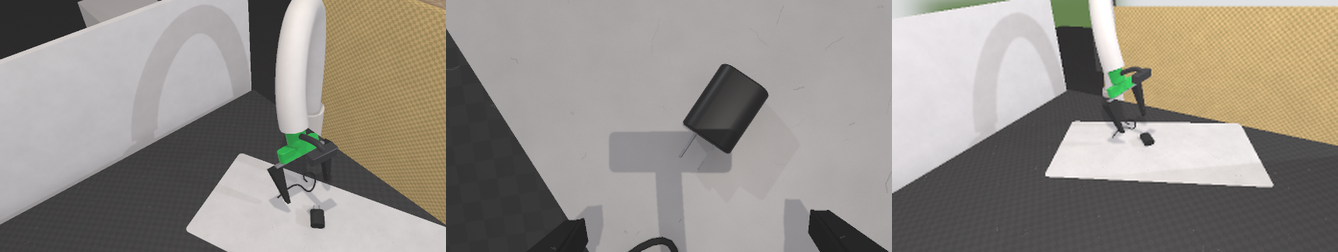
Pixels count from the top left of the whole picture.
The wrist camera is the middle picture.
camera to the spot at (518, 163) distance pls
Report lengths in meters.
0.199 m or so.

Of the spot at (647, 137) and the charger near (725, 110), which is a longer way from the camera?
Probably the spot at (647, 137).

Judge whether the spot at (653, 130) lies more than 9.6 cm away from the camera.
yes

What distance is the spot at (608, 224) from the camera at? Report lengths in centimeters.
About 18.8 cm from the camera.

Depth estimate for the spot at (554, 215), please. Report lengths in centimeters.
Close to 19.3 cm.

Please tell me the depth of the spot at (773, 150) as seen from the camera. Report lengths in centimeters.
18.0 cm.

